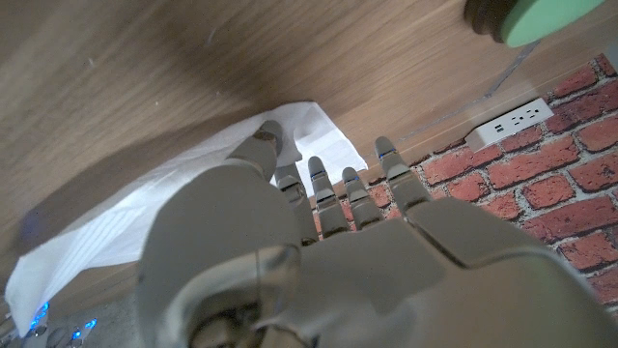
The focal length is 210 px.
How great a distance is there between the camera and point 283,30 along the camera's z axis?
0.365ft

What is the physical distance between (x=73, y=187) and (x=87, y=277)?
0.362 meters

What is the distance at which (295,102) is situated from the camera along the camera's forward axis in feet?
0.545

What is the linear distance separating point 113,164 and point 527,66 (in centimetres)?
47.3

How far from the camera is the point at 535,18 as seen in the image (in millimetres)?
128

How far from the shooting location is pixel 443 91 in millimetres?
255

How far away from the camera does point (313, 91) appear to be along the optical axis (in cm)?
16.3

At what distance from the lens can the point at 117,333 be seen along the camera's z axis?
81.3 cm

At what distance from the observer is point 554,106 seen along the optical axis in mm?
529

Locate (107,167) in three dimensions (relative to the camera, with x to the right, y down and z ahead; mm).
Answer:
(-140, -8, 153)

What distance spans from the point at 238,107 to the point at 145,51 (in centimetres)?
5.9

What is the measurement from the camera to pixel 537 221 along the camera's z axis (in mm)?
513

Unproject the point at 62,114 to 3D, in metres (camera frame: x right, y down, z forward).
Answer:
(-0.120, -0.029, 0.106)

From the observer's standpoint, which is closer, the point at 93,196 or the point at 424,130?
the point at 93,196

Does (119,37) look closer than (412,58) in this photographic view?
Yes

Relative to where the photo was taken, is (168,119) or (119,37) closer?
(119,37)

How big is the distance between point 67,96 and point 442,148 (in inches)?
27.53
